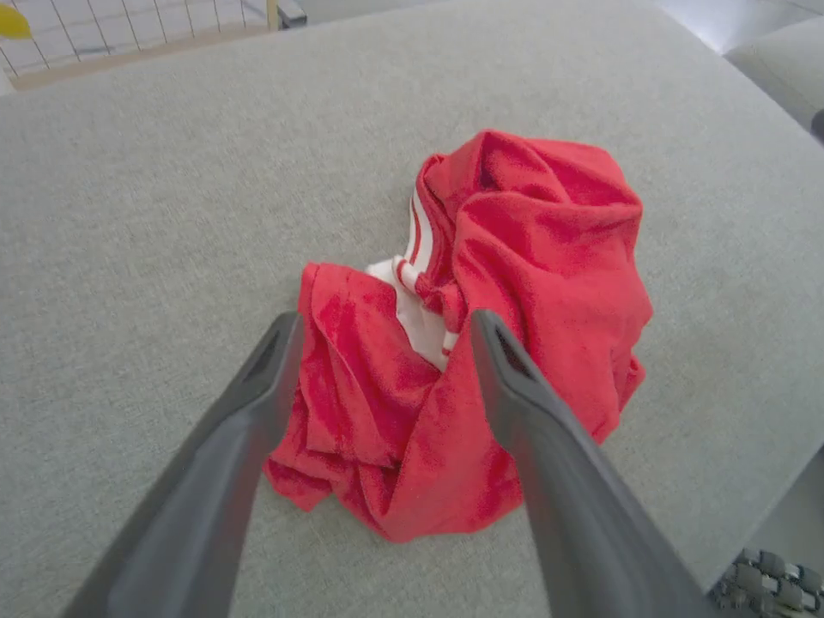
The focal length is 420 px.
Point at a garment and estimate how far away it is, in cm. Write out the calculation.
Location: (536, 249)
Edges: (431, 534), (511, 134)
Span in pixels = √((511 - 431)² + (534 - 134)²) = 408 px
Physical span ≈ 19.2 cm
Depth = focal length × physical span / span in pixels = 420 × 19.2 / 408 = 19.8 cm
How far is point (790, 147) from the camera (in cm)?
38.4
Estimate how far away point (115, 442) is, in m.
0.180
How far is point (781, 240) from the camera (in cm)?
32.2
